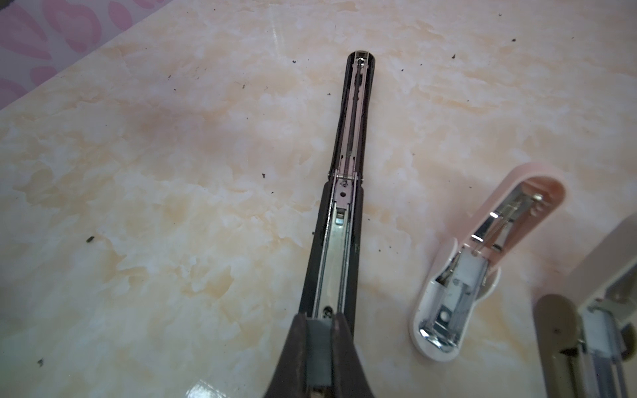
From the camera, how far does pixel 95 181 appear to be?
199mm

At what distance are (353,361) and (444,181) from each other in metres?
0.161

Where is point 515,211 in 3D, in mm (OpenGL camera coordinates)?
(101, -6, -113)

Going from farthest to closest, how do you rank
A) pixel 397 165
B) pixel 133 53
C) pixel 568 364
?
1. pixel 133 53
2. pixel 397 165
3. pixel 568 364

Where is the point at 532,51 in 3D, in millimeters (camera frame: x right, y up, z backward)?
(248, 159, -255)

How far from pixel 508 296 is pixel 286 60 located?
296 mm

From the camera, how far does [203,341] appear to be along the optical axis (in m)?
0.139

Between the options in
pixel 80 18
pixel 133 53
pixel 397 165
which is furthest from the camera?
pixel 80 18

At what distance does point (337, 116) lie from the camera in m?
0.222

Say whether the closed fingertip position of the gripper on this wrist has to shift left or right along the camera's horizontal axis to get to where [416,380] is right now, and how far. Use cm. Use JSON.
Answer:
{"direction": "right", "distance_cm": 5.8}

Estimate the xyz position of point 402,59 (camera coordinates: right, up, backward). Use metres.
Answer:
(0.100, 0.153, -0.260)

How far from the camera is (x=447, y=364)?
0.129 metres

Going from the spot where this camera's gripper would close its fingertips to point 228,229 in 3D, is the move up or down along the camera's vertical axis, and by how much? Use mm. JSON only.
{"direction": "up", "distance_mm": 29}

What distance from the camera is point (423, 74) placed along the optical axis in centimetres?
24.6

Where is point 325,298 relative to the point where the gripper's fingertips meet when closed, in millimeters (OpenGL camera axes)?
(6, -5, -39)

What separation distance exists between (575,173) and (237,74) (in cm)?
33.6

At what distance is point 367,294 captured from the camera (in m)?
0.147

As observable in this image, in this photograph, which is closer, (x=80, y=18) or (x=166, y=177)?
(x=166, y=177)

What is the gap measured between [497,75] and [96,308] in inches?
15.91

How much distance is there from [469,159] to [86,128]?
374 mm

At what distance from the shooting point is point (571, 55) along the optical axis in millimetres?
249

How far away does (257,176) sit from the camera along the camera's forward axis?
7.62 inches

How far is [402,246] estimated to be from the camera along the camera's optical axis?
0.160 meters

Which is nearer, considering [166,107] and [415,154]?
[415,154]

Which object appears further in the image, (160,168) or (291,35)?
(291,35)

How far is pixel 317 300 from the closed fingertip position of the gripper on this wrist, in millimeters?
39

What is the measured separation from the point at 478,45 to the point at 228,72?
30.0cm
